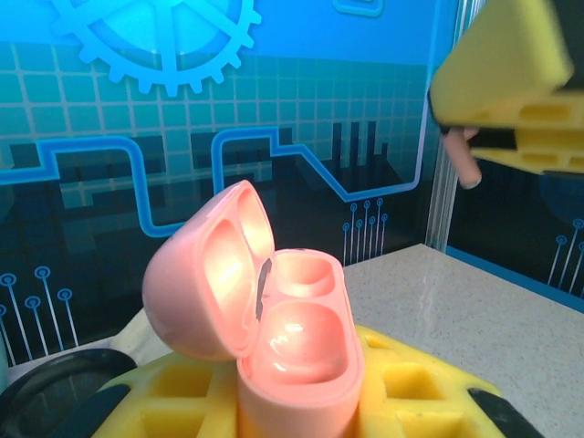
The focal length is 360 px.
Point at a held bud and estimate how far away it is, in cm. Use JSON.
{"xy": [464, 164], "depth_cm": 10.8}
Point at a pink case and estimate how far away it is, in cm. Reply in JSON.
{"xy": [297, 366], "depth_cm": 6.1}
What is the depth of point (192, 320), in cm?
4.8
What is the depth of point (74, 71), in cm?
42.7
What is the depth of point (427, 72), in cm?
73.4
